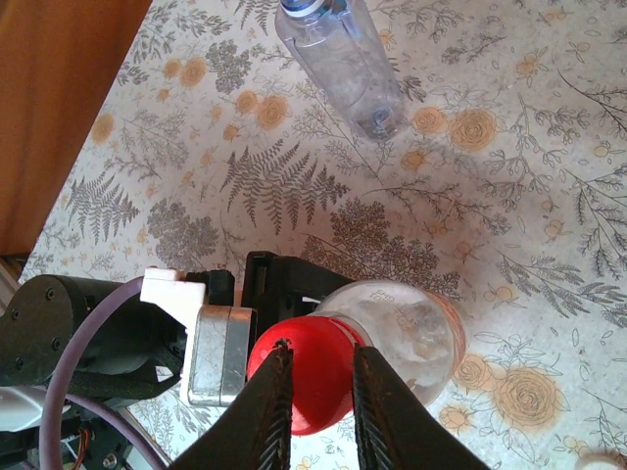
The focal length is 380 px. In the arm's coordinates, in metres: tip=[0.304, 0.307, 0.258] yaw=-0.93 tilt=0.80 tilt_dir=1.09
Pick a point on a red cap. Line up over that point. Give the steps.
Red cap: at (311, 388)
Going straight down, the gripper lands at: (329, 364)
Offset right in the picture ≈ -0.005 m
Offset up in the picture ≈ -0.006 m
Picture right, in the arm's axes = (cos(yaw), sin(yaw)) = (cos(-0.93), sin(-0.93)) = (0.598, -0.802)
Picture up, in the arm's axes = (-sin(yaw), cos(yaw)) = (0.802, 0.598)
Move = offset right * picture right + offset up * picture up = -0.005 * (0.598, -0.802) + (-0.006) * (0.802, 0.598) = (-0.008, 0.000) m
Target = tip + move = (0.304, 0.307) + (-0.008, 0.000) = (0.296, 0.307) m
Distance to move = sqrt((-0.008)^2 + 0.000^2) = 0.008 m
Already lined up (within 0.02 m)? 0.008 < 0.02, so yes
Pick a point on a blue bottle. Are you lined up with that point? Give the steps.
Blue bottle: at (342, 59)
Going straight down, the gripper lands at: (329, 364)
Offset right in the picture ≈ -0.031 m (as if seen from straight overhead; perspective puts the point's pixel right of the landing spot)
Offset up in the picture ≈ 0.181 m
Picture right, in the arm's axes = (cos(yaw), sin(yaw)) = (cos(-0.93), sin(-0.93)) = (0.598, -0.802)
Picture up, in the arm's axes = (-sin(yaw), cos(yaw)) = (0.802, 0.598)
Move = offset right * picture right + offset up * picture up = -0.031 * (0.598, -0.802) + 0.181 * (0.802, 0.598) = (0.127, 0.133) m
Target = tip + move = (0.304, 0.307) + (0.127, 0.133) = (0.431, 0.440) m
Distance to move = sqrt(0.127^2 + 0.133^2) = 0.184 m
Lined up (within 0.02 m)? 0.184 >= 0.02, so no
